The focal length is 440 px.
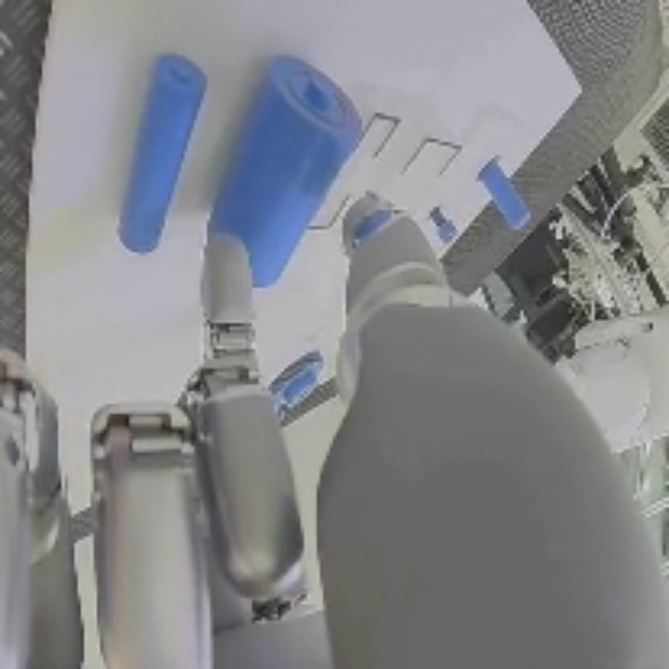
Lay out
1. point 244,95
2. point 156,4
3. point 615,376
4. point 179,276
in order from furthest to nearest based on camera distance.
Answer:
point 615,376 → point 179,276 → point 244,95 → point 156,4

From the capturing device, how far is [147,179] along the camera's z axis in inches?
4.68

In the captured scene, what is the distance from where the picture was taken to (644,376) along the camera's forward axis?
36.3 cm

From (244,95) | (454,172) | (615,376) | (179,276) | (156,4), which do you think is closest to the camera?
(156,4)

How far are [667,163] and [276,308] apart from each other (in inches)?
104.37

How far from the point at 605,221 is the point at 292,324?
0.681 meters

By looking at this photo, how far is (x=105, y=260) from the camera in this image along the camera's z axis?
147 mm

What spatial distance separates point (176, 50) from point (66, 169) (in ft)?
0.140

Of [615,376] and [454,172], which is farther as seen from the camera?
[615,376]

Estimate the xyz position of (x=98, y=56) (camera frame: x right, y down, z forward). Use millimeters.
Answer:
(-60, -58, 94)

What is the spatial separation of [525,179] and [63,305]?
42.0 cm

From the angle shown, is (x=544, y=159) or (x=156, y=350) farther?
(x=544, y=159)

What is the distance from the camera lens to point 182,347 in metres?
0.219

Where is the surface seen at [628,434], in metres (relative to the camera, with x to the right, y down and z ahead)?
(0.288, 0.076, 0.365)

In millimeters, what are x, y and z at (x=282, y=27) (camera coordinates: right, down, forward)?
(-16, -77, 123)

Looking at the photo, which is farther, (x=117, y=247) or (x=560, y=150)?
(x=560, y=150)

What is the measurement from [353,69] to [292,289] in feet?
0.404

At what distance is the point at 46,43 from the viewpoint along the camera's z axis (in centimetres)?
8.2

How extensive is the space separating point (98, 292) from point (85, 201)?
0.042 m

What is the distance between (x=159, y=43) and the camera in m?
0.102

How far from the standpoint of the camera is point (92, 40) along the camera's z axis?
0.089m

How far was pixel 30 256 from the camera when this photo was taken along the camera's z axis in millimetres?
124

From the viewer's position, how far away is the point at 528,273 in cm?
173.8
